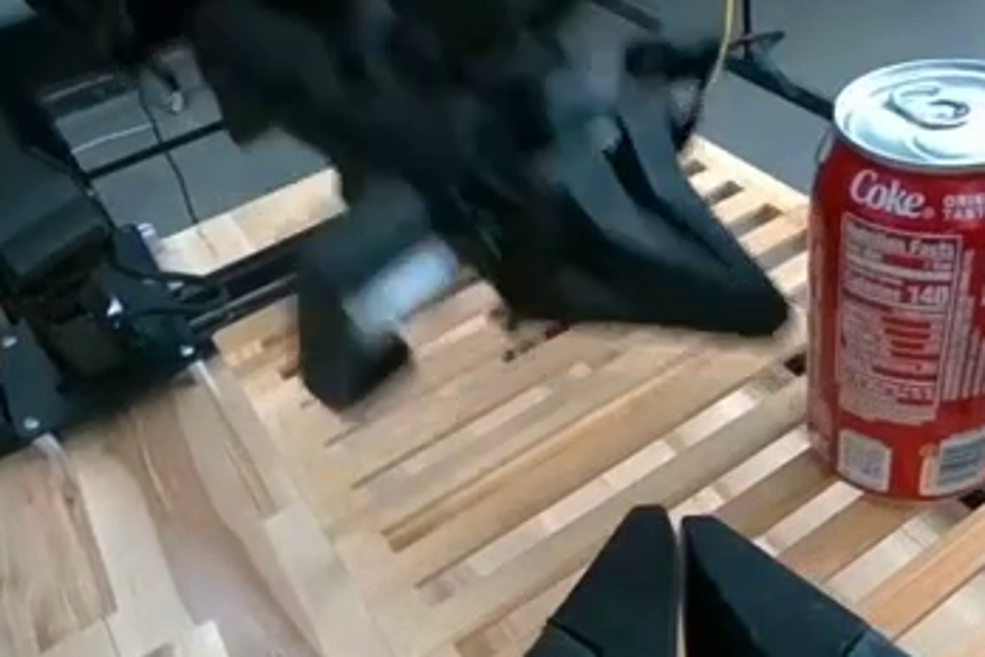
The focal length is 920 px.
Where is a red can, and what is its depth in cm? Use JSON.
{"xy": [929, 276], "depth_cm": 23.1}
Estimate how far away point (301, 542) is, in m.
0.533
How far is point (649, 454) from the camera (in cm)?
32.8
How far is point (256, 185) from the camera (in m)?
2.482
